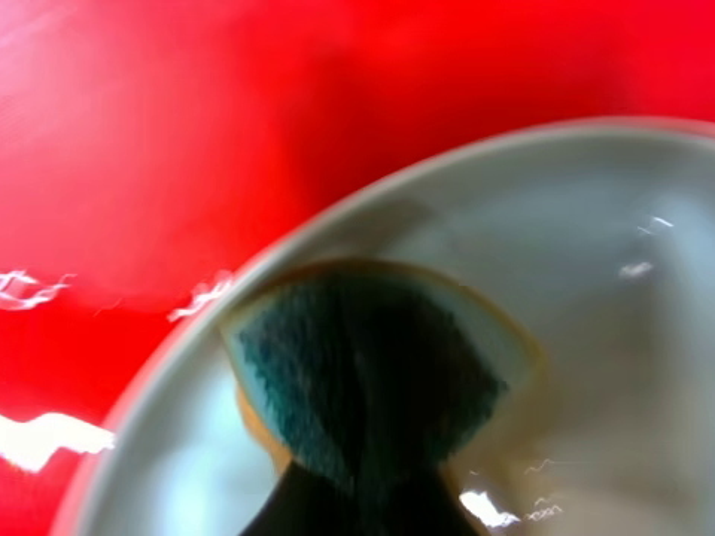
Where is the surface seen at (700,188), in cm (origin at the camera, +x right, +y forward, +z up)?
(7.2, 10.0, 1.7)

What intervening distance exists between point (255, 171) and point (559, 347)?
0.07 meters

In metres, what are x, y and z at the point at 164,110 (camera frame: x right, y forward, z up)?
(-0.031, 0.079, 0.026)

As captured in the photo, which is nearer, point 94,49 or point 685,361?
point 94,49

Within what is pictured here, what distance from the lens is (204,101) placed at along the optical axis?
0.08 meters

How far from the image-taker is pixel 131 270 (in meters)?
0.08

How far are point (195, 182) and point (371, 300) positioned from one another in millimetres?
36

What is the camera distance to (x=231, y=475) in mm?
94

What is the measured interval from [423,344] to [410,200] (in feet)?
0.10

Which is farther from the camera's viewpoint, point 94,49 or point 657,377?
point 657,377

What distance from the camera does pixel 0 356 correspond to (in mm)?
82

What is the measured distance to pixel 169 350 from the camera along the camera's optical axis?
0.09m

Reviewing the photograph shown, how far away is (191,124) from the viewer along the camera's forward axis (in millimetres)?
80

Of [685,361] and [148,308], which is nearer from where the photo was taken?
[148,308]

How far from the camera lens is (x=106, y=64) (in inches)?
2.99

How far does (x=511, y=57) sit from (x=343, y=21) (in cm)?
3.2

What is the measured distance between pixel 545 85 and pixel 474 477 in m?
0.08

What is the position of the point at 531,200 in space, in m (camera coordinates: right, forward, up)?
(0.034, 0.093, 0.013)

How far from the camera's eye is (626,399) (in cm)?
11.0

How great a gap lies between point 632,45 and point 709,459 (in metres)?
0.10

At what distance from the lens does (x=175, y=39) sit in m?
0.08
